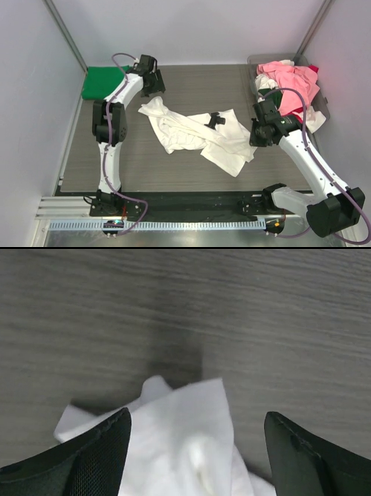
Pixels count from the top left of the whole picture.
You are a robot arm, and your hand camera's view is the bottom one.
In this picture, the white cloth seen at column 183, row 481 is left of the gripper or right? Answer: Left.
